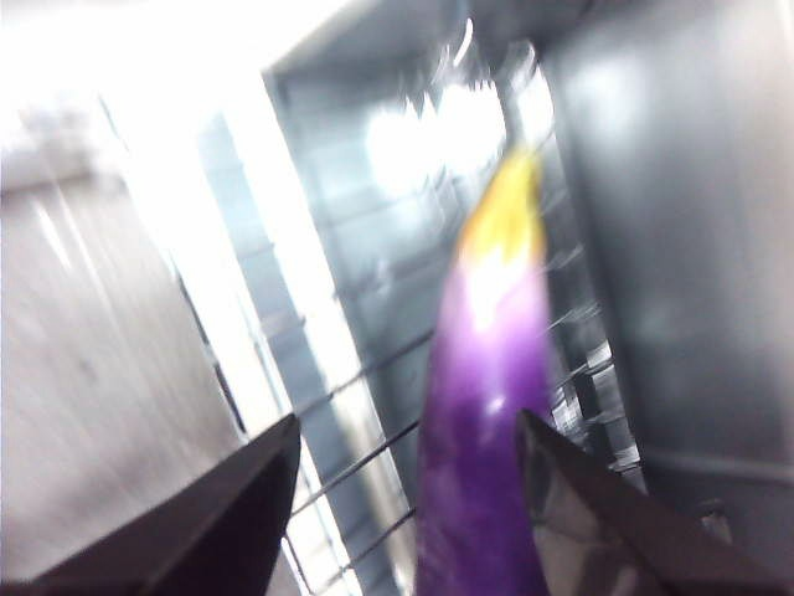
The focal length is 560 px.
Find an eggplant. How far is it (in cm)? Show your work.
Location: (475, 546)
Edges: (430, 371), (546, 373)
Span in the image = sqrt((546 - 430)^2 + (373 - 371)^2) = 116 px
Actual span: about 3.1 cm
Distance from the camera = focal length * actual span / span in the image = 560 * 3.1 / 116 = 15.0 cm
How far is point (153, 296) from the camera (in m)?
0.20
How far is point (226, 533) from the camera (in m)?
0.08
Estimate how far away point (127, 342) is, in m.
0.19
